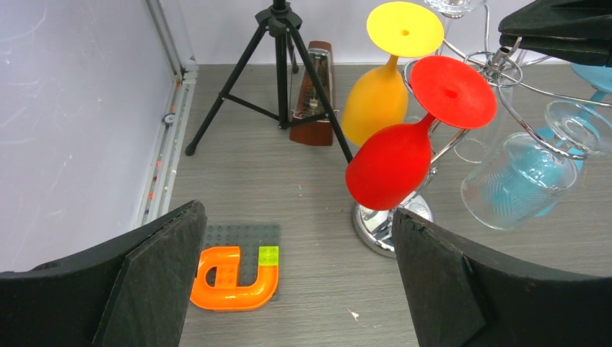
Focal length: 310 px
- camera depth of the spot at (80,266) (centimeters): 7.2
- the spot at (456,246) to the spot at (234,191) straight line (centimeters): 53.8
- depth margin the spot at (234,191) over the spot at (216,262) (centimeters): 10.6
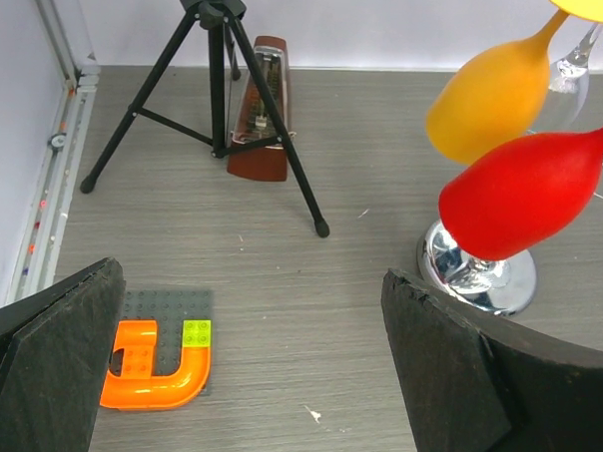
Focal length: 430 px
- camera depth of the spot at (452,339) (centimeters): 10.0
- the spot at (210,429) to the spot at (420,152) straight line (centimeters): 53.2
- depth margin the spot at (420,152) over the spot at (210,429) (centimeters): 27.3
